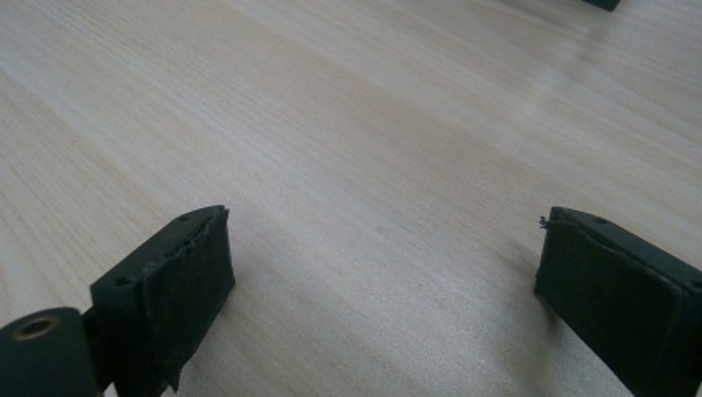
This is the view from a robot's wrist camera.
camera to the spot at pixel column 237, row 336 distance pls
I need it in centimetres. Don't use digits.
nine centimetres
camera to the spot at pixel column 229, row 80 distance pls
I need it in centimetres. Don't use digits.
fourteen centimetres
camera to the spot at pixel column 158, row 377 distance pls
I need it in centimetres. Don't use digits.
six centimetres
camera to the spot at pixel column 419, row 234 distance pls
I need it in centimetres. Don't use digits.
eleven centimetres
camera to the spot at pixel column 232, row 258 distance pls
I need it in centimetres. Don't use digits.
ten centimetres
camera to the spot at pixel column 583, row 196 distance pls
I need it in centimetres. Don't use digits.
eleven centimetres
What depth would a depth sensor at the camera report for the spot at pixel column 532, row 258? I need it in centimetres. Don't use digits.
ten centimetres
